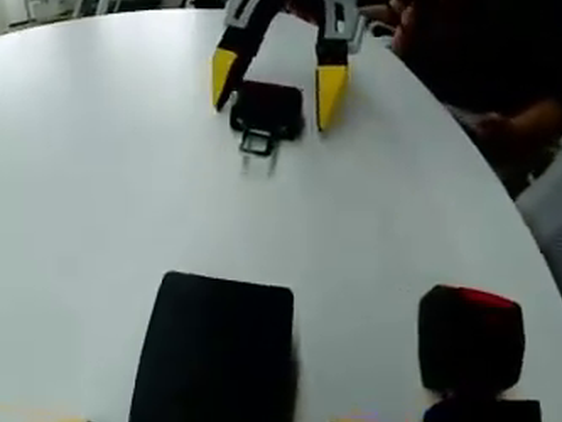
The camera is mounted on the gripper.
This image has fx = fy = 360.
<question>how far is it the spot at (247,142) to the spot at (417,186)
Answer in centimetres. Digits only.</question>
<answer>12.1</answer>
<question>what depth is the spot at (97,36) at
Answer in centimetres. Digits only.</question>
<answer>41.9</answer>
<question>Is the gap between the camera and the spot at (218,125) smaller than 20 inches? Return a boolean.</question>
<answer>True</answer>
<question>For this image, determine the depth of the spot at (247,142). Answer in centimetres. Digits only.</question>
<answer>23.1</answer>
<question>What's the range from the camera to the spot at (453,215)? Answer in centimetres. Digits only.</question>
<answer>22.4</answer>
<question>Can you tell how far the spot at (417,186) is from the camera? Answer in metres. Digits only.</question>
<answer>0.238</answer>
